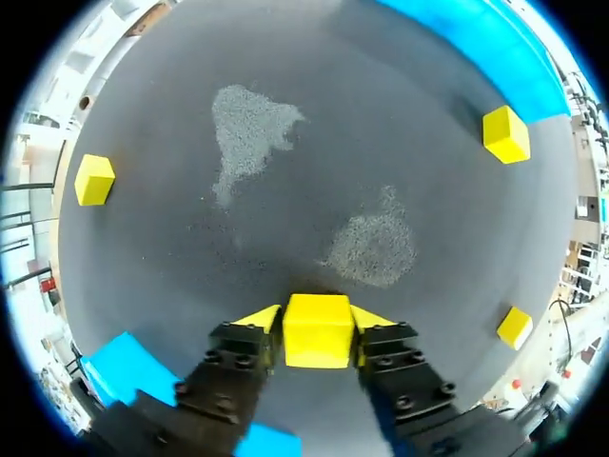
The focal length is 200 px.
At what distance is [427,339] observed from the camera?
113mm

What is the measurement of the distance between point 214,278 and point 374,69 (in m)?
0.16

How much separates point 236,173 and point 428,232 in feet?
0.37

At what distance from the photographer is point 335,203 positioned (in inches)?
3.98

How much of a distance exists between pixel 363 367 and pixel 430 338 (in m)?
0.09

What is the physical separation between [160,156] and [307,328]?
0.14 meters

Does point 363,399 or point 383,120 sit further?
point 363,399

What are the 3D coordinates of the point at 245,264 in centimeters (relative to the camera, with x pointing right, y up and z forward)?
(-3.7, -1.7, 10.4)

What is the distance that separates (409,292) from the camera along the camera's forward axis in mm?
108

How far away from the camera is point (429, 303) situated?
109 mm

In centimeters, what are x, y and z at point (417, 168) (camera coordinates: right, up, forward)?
(5.9, 3.7, 9.9)

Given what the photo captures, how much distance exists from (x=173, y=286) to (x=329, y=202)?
0.367 ft

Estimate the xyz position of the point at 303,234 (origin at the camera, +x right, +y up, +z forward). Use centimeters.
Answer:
(-0.5, -0.1, 10.3)

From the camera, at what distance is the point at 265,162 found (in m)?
0.10

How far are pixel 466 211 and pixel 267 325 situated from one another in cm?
13.4

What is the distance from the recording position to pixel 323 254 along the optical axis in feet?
0.34

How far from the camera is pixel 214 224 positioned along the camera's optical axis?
101 mm

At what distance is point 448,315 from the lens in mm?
111

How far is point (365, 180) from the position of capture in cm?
10.0

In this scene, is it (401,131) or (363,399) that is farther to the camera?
(363,399)
